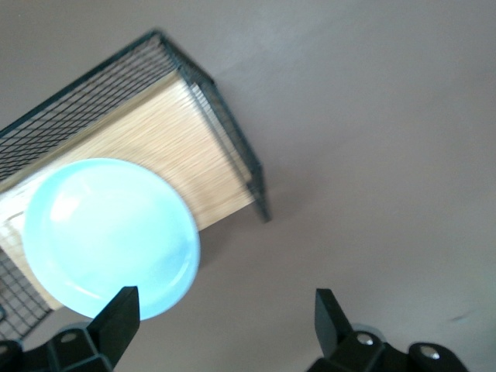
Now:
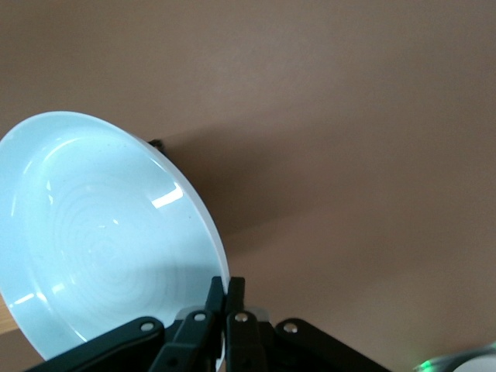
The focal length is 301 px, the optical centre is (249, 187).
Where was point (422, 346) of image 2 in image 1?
out of view
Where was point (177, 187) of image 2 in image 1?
moved
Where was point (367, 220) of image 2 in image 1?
[446, 123]
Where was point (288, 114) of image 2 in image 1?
[342, 21]
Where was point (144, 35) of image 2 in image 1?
out of view
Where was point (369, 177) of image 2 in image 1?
[440, 73]
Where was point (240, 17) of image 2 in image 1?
out of view
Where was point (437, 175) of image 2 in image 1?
out of view
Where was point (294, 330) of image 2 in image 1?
on the gripper
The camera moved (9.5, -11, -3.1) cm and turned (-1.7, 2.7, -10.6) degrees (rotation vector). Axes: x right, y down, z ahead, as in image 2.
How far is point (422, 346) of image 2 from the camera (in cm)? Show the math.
Same point in image 1: out of view, so can't triangulate
Depth ≈ 54.5 cm
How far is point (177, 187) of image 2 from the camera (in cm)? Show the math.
Same point in image 1: it moved, so can't triangulate
Depth ≈ 16.4 cm
